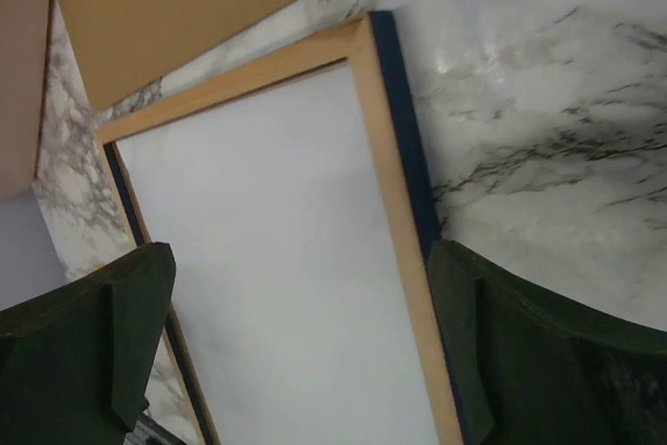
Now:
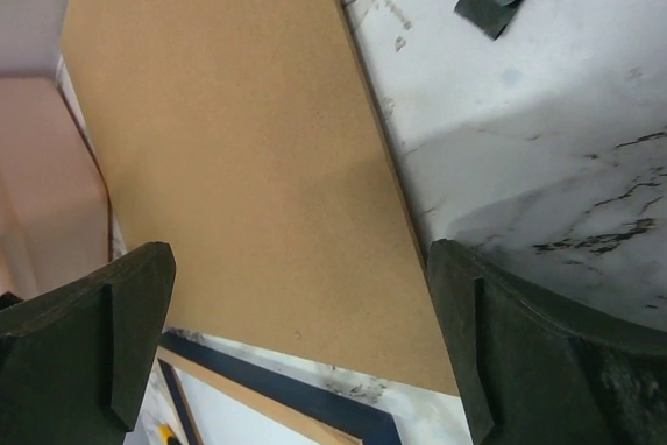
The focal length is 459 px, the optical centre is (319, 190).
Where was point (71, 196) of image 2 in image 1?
out of view
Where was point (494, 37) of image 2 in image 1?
out of view
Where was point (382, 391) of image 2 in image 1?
out of view
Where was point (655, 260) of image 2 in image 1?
out of view
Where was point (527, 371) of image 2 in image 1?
on the gripper
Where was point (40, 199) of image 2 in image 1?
out of view
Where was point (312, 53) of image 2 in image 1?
out of view
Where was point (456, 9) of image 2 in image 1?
out of view
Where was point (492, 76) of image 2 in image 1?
out of view
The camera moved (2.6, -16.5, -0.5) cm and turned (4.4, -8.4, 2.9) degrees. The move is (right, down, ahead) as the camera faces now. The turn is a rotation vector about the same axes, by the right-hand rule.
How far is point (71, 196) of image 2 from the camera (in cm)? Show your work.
Same point in image 1: out of view, so can't triangulate
Estimated depth ≈ 45.1 cm
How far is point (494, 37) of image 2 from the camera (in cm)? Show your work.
Same point in image 1: out of view, so can't triangulate
Estimated depth ≈ 11.7 cm
